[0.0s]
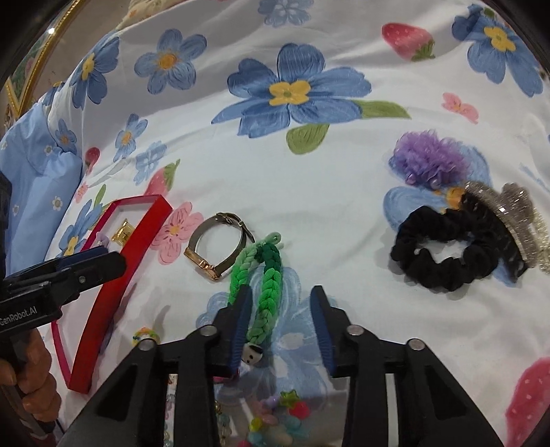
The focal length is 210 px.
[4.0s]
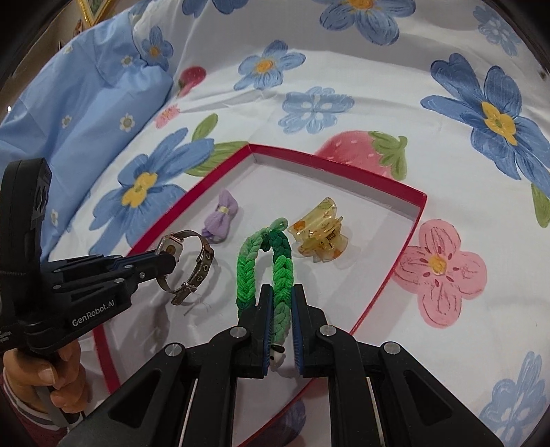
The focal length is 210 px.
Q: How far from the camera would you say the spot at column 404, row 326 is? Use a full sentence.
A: The photo places the spot at column 404, row 326 at a depth of 0.109 metres.
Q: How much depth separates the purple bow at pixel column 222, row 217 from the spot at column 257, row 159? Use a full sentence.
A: The spot at column 257, row 159 is more remote from the camera than the purple bow at pixel column 222, row 217 by 0.058 metres.
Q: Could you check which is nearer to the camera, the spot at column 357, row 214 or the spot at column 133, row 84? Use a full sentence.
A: In the comparison between the spot at column 357, row 214 and the spot at column 133, row 84, the closer to the camera is the spot at column 357, row 214.
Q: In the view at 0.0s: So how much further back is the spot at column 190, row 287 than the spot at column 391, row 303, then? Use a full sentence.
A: Relative to the camera, the spot at column 190, row 287 is deeper than the spot at column 391, row 303 by 0.053 metres.
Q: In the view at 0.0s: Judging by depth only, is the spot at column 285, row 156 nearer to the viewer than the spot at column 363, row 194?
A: Nope.
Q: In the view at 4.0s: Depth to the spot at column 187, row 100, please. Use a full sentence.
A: The range from the camera to the spot at column 187, row 100 is 0.394 metres.
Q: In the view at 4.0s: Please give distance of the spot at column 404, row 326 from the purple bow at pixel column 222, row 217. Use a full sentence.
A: The spot at column 404, row 326 and the purple bow at pixel column 222, row 217 are 0.175 metres apart.
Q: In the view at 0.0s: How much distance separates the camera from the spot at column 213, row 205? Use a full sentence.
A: The camera sees the spot at column 213, row 205 at a depth of 0.220 metres.
